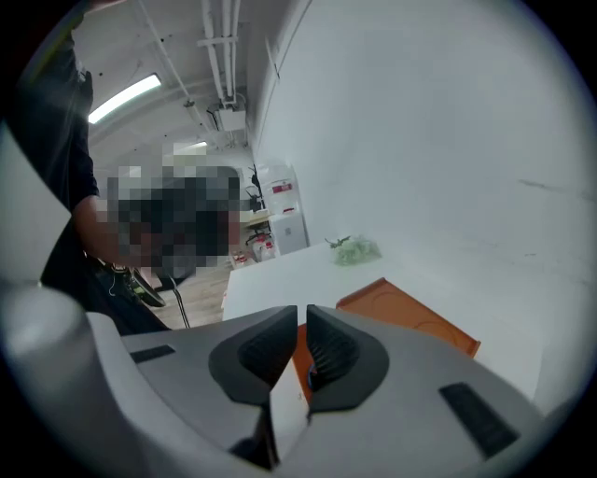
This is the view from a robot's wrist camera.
point (398, 269) depth: 43.5 centimeters.
d(point (398, 269), point (316, 185)): 69.3 centimeters.
nearest to cam (point (354, 257)|point (387, 155)): Point (387, 155).
point (304, 108) distance from lens: 70.8 centimeters.
line length point (387, 155) to point (214, 146): 556.5 centimeters.
point (316, 185) distance to camera: 90.0 centimeters.
